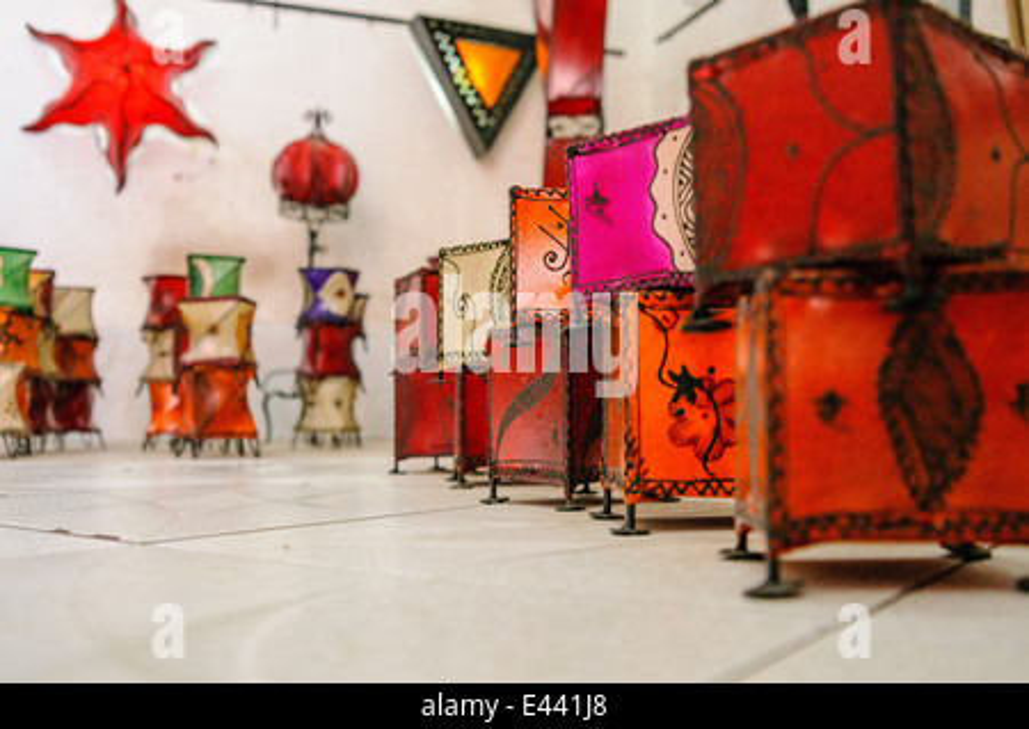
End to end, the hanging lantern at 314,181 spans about thirty-seven centimetres.
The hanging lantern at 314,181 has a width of nineteen centimetres.
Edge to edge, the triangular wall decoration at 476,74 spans thirty-one centimetres.
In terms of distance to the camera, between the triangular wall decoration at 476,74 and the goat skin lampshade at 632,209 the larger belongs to the triangular wall decoration.
